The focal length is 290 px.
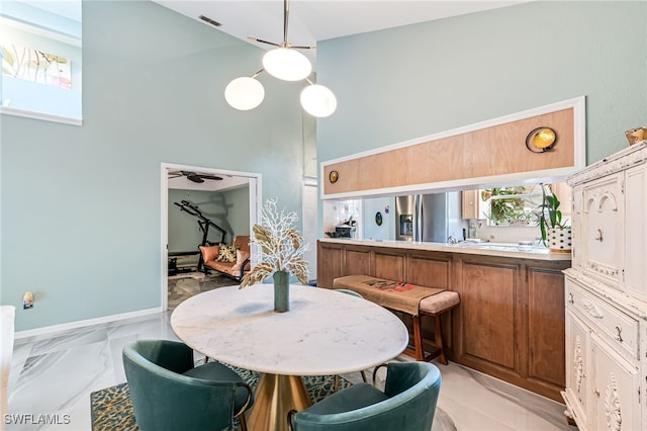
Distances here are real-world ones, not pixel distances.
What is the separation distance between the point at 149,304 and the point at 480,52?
16.0 feet

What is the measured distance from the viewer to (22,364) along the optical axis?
2.58 m

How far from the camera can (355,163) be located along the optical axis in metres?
3.79

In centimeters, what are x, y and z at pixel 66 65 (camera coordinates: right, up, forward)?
(-330, 193, 373)

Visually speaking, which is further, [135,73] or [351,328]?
[135,73]

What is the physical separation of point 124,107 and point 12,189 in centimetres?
153

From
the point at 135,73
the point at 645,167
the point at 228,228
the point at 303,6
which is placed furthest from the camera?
the point at 228,228

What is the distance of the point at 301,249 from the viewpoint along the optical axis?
6.10 ft

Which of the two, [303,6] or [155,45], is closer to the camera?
[303,6]

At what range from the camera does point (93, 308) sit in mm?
3588

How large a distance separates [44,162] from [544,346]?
5.14 meters

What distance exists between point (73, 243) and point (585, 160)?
16.6 feet

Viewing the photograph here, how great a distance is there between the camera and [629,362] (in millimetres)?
1105

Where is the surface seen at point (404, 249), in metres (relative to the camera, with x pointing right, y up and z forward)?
(0.84, -0.35, 3.00)

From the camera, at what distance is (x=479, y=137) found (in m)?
2.57

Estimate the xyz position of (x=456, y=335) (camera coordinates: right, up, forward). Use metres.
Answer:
(1.18, -1.07, 2.59)

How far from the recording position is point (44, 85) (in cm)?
357

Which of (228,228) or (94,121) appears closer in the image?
(94,121)

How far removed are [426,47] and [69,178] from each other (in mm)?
4326

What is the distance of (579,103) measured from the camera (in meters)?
2.01

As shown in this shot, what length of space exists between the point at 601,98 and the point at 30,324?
561 cm

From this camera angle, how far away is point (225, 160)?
15.7 feet

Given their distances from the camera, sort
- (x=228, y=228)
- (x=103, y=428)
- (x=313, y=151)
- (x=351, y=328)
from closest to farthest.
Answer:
(x=351, y=328), (x=103, y=428), (x=313, y=151), (x=228, y=228)
